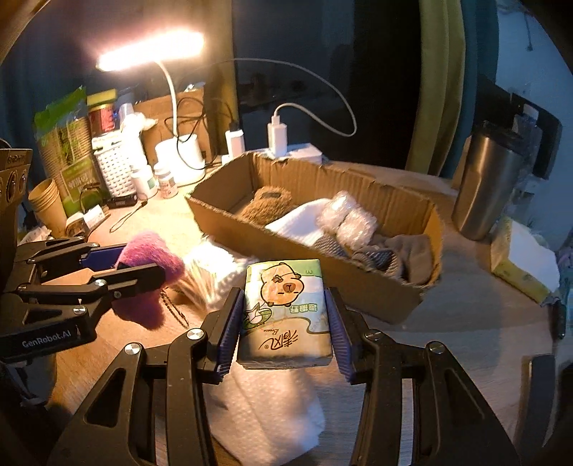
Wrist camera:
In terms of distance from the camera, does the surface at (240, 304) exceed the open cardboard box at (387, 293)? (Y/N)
N.
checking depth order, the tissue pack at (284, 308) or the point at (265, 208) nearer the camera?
The tissue pack.
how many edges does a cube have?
A cube has 12 edges.
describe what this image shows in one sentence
A black gripper holds a small pack with a cartoon animal on it over a cluttered wooden table, with an open cardboard box of soft items behind it and a lit lamp at the back left.
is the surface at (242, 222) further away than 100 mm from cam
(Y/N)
Y.
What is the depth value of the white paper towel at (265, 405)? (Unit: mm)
120 mm.
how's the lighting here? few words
Dim room, bright lamp upper left
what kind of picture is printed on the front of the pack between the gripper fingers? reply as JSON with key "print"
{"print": "cartoon animal"}
